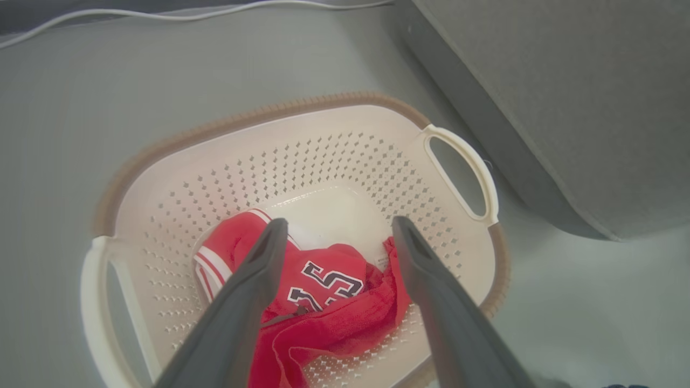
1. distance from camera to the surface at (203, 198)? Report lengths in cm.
25.2 cm
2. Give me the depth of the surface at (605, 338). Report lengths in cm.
42.3 cm
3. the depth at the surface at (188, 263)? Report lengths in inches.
10.1 in
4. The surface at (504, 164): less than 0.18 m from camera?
no
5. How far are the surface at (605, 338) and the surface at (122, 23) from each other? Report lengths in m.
0.949 m
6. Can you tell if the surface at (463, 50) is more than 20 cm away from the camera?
yes
